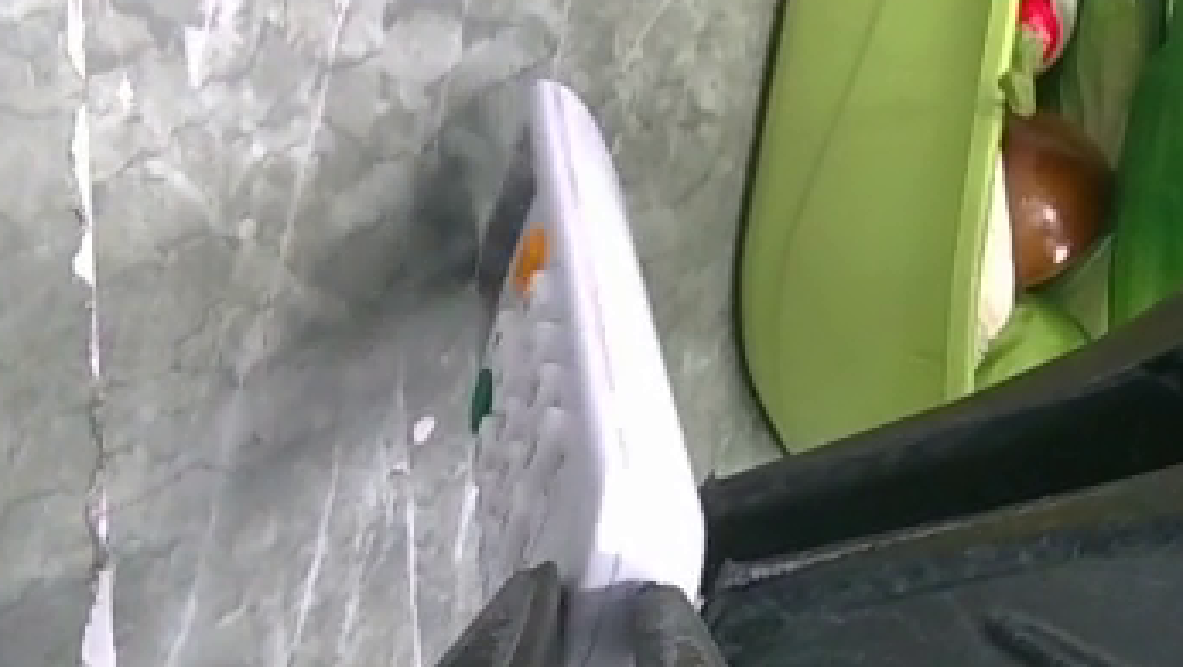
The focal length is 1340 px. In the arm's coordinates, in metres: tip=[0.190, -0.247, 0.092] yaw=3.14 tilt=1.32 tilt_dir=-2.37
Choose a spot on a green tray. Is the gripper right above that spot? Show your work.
Green tray: at (883, 63)
Spot straight below the gripper: (39, 547)
Gap right in the picture ≈ 0.279 m
Gap up in the picture ≈ 0.097 m
Picture right, in the arm's axes = (cos(yaw), sin(yaw)) = (cos(3.14), sin(3.14)) = (-1.000, 0.002)
Picture up, in the arm's axes = (-sin(yaw), cos(yaw)) = (-0.002, -1.000)
Move = gap right · picture right + gap up · picture up = 0.279 · (-1.000, 0.002) + 0.097 · (-0.002, -1.000) = (-0.279, -0.096) m
New position = tip + move = (0.190, -0.247) + (-0.279, -0.096) = (-0.089, -0.343) m
Length of the move = √((-0.279)² + (-0.096)²) = 0.295 m
Lined up (within 0.02 m)? 0.295 ≥ 0.02, so no
